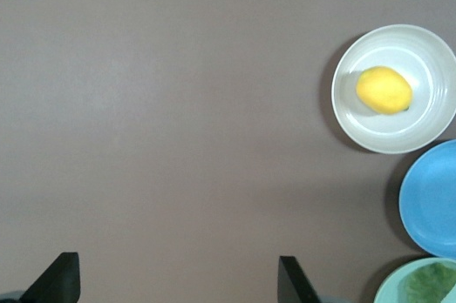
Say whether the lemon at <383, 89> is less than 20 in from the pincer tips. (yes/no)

yes

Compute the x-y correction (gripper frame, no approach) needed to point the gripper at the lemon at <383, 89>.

10.7 in right and 4.5 in up

